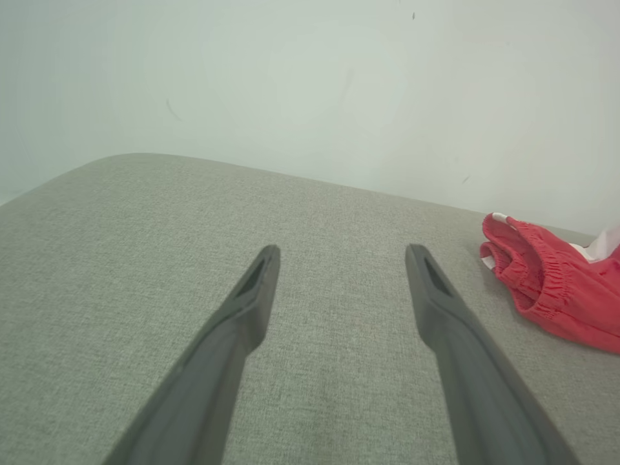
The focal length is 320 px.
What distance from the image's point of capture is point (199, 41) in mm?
549

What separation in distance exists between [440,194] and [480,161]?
9.7cm

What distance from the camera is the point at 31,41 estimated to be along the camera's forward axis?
0.583 meters

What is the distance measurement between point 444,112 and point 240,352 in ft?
1.952

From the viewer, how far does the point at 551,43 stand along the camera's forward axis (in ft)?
1.557

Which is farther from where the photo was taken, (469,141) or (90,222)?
(469,141)

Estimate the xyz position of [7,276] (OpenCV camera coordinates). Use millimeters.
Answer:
(-223, 33, 240)

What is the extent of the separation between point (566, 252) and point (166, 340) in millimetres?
331

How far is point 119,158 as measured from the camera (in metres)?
0.456

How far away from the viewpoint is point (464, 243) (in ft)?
1.121

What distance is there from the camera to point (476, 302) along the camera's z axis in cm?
25.6

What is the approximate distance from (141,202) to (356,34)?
1.386 ft

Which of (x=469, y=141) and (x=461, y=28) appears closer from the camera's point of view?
(x=461, y=28)

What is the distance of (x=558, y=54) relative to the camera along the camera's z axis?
0.479 meters

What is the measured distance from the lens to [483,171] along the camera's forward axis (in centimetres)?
59.1

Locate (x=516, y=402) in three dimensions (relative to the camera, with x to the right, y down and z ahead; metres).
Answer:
(0.038, 0.032, 0.053)

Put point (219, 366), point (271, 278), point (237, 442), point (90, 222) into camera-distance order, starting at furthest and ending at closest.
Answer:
point (90, 222) > point (237, 442) > point (271, 278) > point (219, 366)

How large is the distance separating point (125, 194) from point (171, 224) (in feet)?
0.291

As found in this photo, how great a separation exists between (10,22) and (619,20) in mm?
1030

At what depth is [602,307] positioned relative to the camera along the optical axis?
21.3 centimetres

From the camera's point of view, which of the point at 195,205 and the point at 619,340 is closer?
the point at 619,340

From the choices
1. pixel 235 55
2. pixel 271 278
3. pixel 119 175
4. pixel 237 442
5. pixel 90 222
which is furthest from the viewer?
pixel 235 55

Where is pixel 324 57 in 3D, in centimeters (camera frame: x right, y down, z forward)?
(2.6, -29.5, 53.6)
